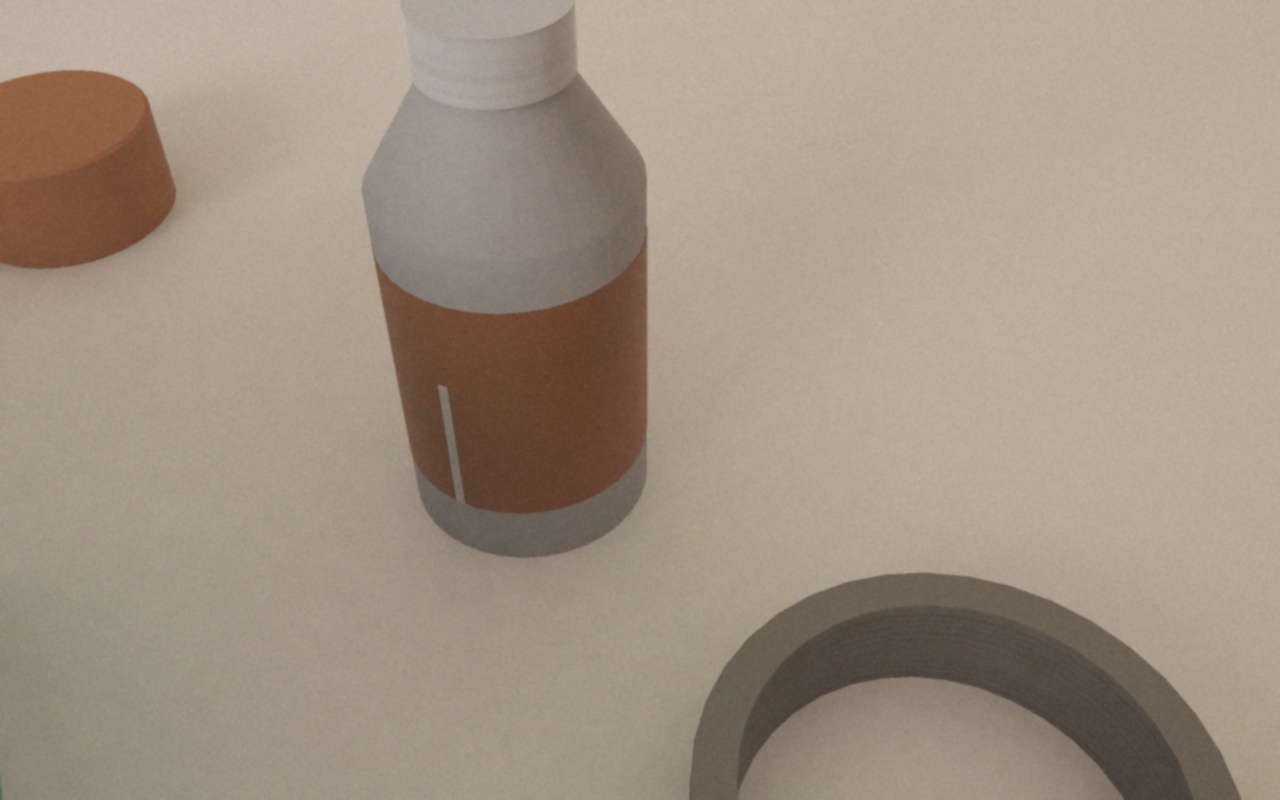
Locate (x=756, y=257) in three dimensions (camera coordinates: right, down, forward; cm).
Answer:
(3.3, -4.1, 35.3)

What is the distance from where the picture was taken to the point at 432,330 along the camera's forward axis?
23.2 centimetres

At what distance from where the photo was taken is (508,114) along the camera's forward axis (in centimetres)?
21.2

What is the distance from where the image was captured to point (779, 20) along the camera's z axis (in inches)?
18.04

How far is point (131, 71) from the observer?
0.43m

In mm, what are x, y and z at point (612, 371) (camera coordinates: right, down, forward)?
(-6, -6, 247)

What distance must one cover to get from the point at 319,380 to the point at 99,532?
65 mm

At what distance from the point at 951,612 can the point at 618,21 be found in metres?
0.30

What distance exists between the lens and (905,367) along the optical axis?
319 mm

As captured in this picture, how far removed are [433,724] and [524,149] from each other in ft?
0.37

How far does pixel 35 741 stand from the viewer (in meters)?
0.24

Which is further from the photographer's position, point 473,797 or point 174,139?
point 174,139

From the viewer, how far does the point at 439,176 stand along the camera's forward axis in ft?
0.71

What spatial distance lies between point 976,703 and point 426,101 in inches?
6.19

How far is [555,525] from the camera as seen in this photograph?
0.27 metres

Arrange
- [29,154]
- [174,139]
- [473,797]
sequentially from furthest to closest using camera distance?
[174,139] → [29,154] → [473,797]

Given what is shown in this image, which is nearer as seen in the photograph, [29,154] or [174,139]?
[29,154]

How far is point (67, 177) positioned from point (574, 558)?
18.0 centimetres

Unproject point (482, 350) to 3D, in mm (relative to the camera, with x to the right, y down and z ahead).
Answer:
(-30, -9, 231)

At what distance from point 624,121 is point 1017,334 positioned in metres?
0.15

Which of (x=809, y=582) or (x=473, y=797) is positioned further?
(x=809, y=582)

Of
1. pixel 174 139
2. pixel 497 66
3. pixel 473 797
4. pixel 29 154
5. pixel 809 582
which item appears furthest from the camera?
pixel 174 139

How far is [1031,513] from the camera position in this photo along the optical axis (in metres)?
0.28
